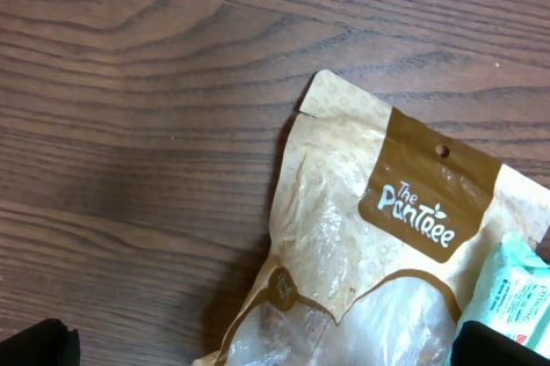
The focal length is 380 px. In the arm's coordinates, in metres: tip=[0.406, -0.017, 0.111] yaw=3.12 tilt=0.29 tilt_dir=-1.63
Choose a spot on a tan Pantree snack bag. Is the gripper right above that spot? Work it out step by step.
Tan Pantree snack bag: pixel (398, 204)
Where the gripper would land: (248, 235)
Error right in the image ≈ 0.073 m
Error up in the image ≈ 0.022 m
Image right, in the arm's axes = (cos(yaw), sin(yaw)) = (cos(3.12), sin(3.12)) = (-1.000, 0.022)
Image up, in the arm's axes = (-sin(yaw), cos(yaw)) = (-0.022, -1.000)
Move = error right × image right + error up × image up = 0.073 × (-1.000, 0.022) + 0.022 × (-0.022, -1.000) = (-0.073, -0.020) m
Goal = tip + move = (0.406, -0.017) + (-0.073, -0.020) = (0.333, -0.037) m
Distance to move = √((-0.073)² + (-0.020)²) = 0.076 m
Lined up (within 0.02 m)? 0.076 ≥ 0.02, so no
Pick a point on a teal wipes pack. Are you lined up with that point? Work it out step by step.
Teal wipes pack: pixel (548, 305)
Where the gripper would land: (248, 235)
Error right in the image ≈ 0.147 m
Error up in the image ≈ -0.026 m
Image right, in the arm's axes = (cos(yaw), sin(yaw)) = (cos(3.12), sin(3.12)) = (-1.000, 0.022)
Image up, in the arm's axes = (-sin(yaw), cos(yaw)) = (-0.022, -1.000)
Move = error right × image right + error up × image up = 0.147 × (-1.000, 0.022) + (-0.026) × (-0.022, -1.000) = (-0.146, 0.029) m
Goal = tip + move = (0.406, -0.017) + (-0.146, 0.029) = (0.260, 0.012) m
Distance to move = √((-0.146)² + 0.029²) = 0.149 m
Lined up (within 0.02 m)? 0.149 ≥ 0.02, so no
